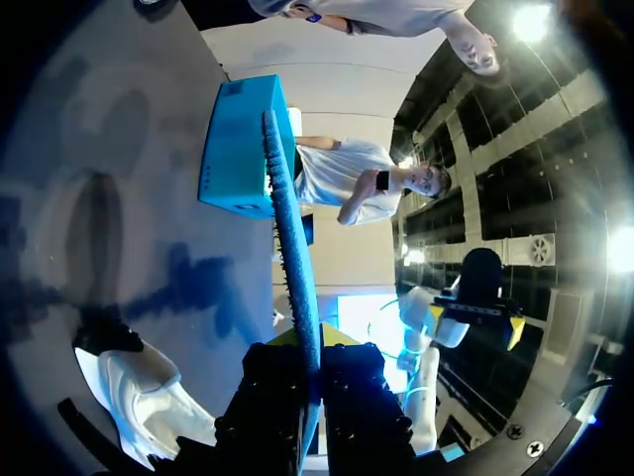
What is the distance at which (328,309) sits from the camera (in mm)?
2281

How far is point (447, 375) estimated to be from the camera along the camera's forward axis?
3.390 m

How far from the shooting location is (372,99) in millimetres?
1829

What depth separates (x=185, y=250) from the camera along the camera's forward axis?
0.323m

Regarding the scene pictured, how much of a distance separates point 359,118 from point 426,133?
159.82 inches

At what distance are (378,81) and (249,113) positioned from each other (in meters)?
1.912

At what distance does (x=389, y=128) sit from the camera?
7.167 feet

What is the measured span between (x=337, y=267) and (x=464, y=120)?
14.340ft

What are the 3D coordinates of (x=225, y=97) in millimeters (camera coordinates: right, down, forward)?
(-202, -326, 356)

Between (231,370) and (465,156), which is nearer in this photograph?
(231,370)

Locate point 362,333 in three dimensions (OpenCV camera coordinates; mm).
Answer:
(473, 918, 1942)

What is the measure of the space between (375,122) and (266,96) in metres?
2.306

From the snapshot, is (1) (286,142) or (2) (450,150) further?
(2) (450,150)

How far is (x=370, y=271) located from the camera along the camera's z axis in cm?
235.5

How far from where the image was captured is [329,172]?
3.312 ft

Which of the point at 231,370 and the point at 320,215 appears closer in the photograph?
the point at 231,370

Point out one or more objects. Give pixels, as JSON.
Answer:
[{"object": "shoe", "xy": [140, 397]}, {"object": "insole", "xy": [291, 247]}]

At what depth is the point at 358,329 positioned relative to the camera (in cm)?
196.6
